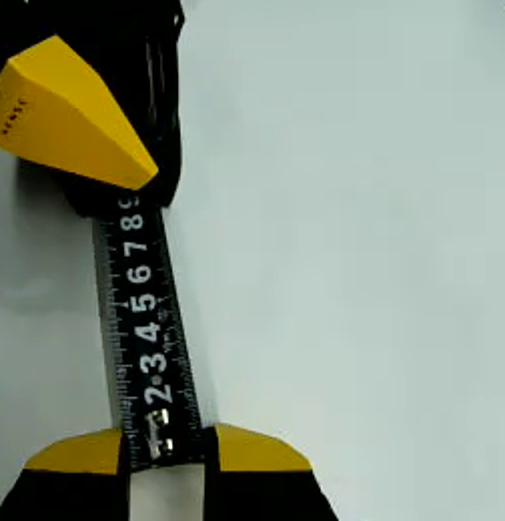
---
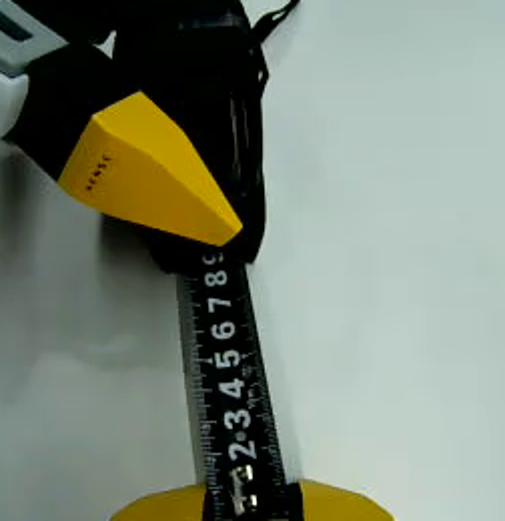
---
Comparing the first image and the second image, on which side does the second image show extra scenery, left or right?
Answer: Left.
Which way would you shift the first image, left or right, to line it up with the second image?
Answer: Right.
